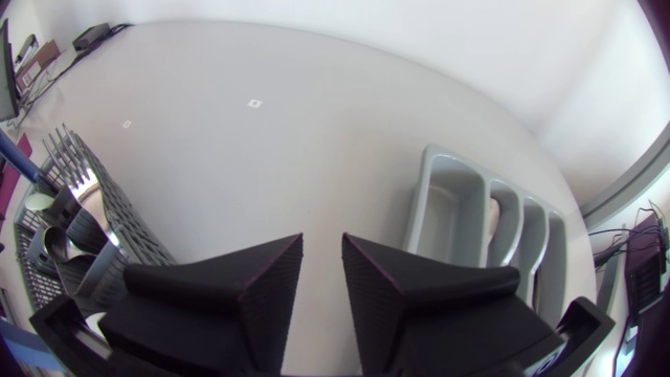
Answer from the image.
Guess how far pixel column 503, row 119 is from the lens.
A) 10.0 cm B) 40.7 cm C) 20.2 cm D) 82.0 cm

B)

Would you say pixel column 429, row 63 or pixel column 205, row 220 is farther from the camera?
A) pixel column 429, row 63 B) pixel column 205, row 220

A)

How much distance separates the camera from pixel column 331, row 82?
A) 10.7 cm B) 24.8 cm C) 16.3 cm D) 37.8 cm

D)

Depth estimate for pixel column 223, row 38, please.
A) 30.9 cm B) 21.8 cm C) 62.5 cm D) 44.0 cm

D)

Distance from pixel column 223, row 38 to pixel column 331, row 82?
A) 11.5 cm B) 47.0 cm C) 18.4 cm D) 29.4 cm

D)

